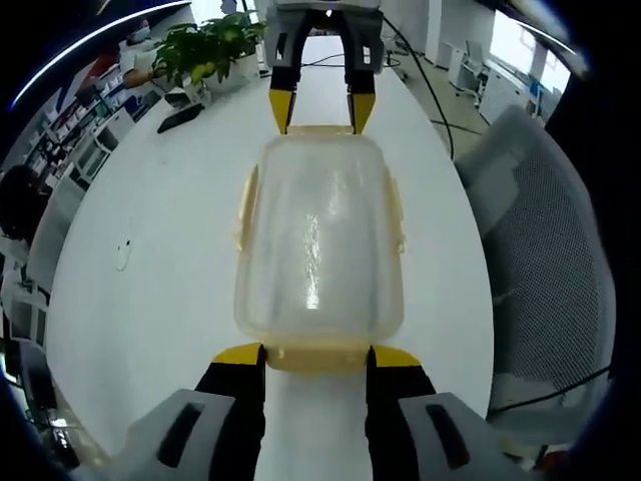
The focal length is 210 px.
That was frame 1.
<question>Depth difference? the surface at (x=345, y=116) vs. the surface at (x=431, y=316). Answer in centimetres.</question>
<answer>around 16.6 cm</answer>
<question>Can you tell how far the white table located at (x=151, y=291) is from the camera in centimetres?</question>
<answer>around 23.9 cm</answer>
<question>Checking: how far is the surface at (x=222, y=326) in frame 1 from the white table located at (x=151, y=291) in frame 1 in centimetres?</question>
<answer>around 14.2 cm</answer>
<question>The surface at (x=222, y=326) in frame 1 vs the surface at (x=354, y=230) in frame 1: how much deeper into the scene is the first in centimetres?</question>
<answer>around 2.8 cm</answer>
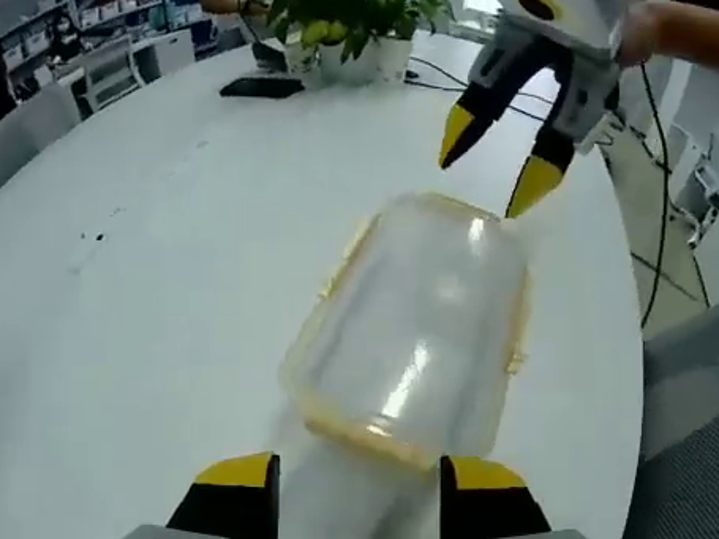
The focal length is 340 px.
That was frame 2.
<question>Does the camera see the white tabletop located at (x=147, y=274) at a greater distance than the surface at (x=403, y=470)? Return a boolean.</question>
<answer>true</answer>
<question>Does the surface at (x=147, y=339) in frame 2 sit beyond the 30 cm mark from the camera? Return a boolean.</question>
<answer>false</answer>
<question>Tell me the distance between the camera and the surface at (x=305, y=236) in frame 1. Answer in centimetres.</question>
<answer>around 18.6 cm</answer>
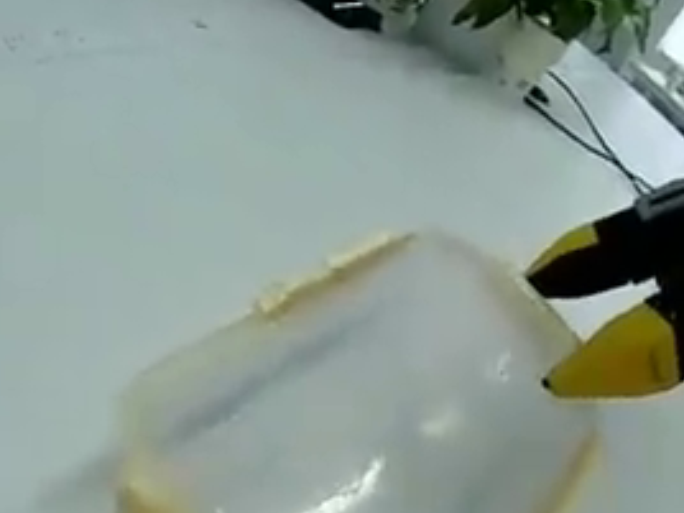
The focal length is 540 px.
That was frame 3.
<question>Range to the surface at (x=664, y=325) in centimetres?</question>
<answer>around 16.0 cm</answer>
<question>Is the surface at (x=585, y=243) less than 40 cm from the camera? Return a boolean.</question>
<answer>true</answer>
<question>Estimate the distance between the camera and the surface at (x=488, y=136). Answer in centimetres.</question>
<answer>around 54.0 cm</answer>
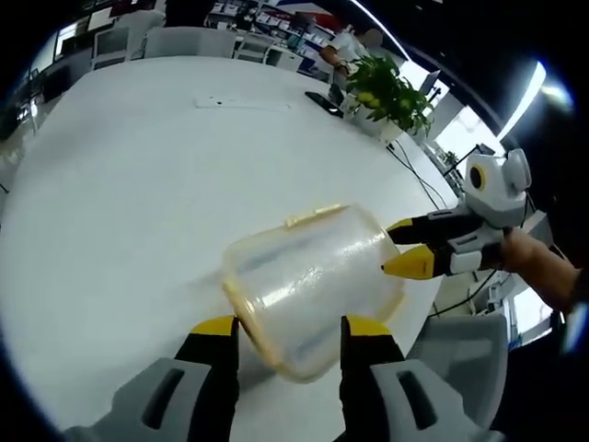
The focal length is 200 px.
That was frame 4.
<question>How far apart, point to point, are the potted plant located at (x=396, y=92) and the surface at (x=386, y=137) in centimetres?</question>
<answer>around 19.1 cm</answer>
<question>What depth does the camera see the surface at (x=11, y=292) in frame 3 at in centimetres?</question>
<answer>around 19.9 cm</answer>
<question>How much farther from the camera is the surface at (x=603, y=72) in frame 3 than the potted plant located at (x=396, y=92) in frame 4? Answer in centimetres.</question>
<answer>92.6 cm</answer>
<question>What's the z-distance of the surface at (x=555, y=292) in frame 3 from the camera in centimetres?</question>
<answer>around 23.6 cm</answer>
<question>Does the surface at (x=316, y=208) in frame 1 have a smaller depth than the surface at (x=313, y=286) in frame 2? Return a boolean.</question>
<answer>true</answer>
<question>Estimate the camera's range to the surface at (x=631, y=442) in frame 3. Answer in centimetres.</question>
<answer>around 30.8 cm</answer>
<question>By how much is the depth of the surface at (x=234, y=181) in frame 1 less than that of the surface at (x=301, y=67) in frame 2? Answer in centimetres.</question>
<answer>30.9 cm</answer>
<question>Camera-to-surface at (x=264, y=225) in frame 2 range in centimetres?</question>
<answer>around 31.7 cm</answer>
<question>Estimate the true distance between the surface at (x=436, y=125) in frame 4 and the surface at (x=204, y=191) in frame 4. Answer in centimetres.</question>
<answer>around 589.6 cm</answer>
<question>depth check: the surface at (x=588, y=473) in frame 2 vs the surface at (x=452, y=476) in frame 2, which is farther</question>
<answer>the surface at (x=588, y=473) in frame 2</answer>
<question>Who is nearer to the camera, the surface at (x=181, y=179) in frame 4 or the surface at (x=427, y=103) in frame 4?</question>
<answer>the surface at (x=181, y=179) in frame 4</answer>
